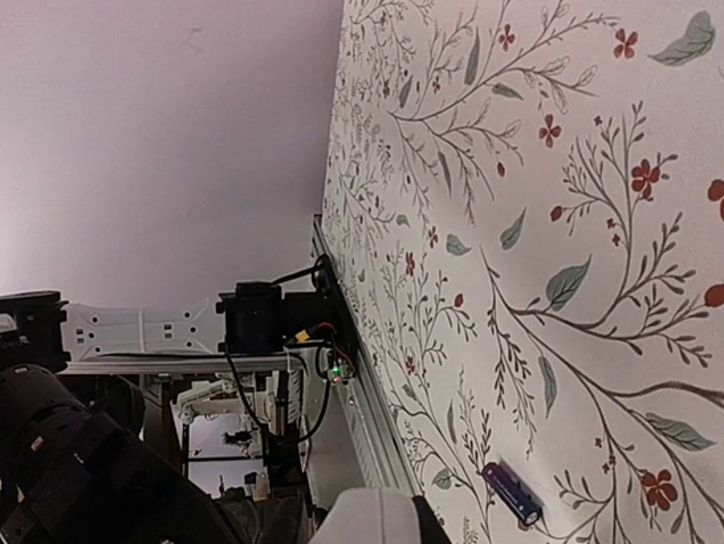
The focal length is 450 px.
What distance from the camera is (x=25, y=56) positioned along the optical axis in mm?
488

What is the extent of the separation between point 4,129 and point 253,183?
430 mm

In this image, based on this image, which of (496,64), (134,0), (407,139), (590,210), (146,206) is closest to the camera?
(590,210)

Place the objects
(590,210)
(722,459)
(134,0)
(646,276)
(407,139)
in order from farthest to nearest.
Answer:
(134,0) → (407,139) → (590,210) → (646,276) → (722,459)

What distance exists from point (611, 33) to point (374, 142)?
0.999ft

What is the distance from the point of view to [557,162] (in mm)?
175

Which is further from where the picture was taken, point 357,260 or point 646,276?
point 357,260

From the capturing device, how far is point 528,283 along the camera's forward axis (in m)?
0.199

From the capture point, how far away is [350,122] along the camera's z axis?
50.8 centimetres

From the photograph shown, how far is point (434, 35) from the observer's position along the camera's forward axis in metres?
0.282

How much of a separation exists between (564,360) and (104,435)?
0.179 meters

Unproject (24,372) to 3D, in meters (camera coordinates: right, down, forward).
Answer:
(-0.179, 0.052, 0.190)

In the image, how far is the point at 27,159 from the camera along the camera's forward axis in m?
0.571

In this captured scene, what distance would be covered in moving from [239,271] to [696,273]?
0.726 meters

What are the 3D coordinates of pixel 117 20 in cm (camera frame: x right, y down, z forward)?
(-34.2, -35.8, 50.7)

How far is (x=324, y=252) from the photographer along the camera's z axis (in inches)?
26.21

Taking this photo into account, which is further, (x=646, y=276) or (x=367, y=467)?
(x=367, y=467)

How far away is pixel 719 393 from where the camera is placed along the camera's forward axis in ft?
0.328

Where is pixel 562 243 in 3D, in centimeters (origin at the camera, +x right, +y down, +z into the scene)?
(8.3, -1.2, 17.5)

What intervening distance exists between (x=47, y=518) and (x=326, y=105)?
24.84 inches

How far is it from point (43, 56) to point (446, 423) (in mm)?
704

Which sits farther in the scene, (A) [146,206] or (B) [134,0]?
(A) [146,206]

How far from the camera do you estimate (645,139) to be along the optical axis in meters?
0.128
